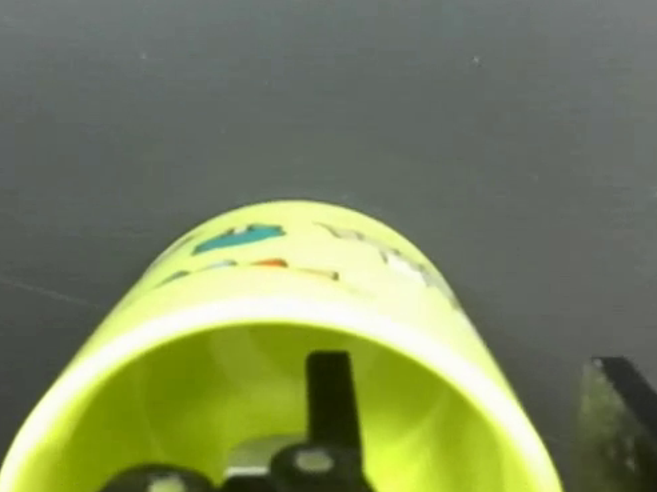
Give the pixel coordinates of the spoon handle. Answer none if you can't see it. none
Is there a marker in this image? No
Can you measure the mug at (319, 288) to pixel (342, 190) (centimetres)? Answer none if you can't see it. approx 8.8 cm
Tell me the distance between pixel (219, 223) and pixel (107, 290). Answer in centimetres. Just about 4.0 cm.
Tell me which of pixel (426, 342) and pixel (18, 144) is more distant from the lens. pixel (18, 144)
